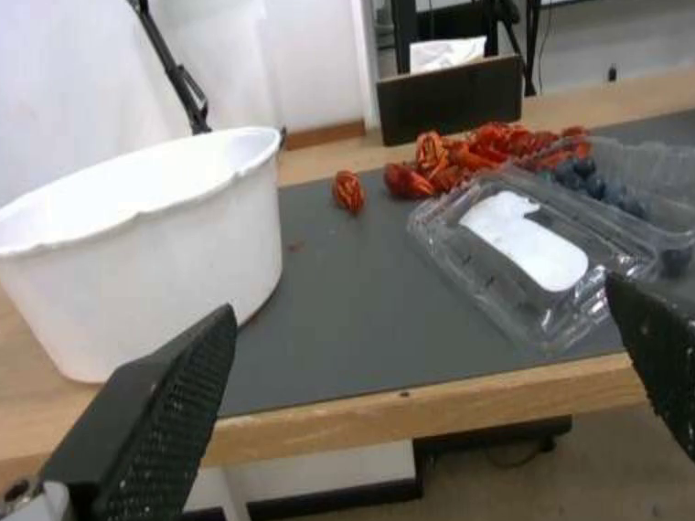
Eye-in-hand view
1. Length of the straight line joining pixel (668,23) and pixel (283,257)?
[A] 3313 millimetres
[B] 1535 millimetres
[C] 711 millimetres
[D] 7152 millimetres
[A] 3313 millimetres
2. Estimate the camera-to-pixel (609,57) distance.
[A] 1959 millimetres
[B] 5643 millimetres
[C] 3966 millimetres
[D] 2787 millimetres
[D] 2787 millimetres
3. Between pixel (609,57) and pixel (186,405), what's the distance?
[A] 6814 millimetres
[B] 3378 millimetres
[B] 3378 millimetres
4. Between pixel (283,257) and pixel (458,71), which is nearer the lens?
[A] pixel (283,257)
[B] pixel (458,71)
[A] pixel (283,257)
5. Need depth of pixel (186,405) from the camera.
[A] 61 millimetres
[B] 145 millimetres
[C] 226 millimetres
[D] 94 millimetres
[D] 94 millimetres
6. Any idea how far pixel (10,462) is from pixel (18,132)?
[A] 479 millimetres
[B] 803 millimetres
[B] 803 millimetres
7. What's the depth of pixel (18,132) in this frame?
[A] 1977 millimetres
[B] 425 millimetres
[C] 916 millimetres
[C] 916 millimetres
